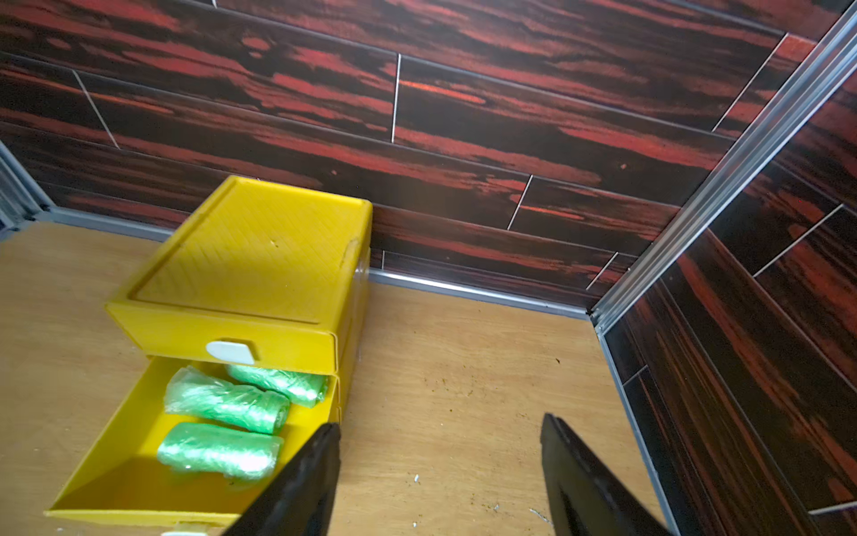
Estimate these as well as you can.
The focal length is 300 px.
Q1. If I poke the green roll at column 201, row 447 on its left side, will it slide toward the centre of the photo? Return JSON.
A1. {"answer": "yes"}

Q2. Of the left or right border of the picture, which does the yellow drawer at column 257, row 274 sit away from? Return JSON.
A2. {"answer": "right"}

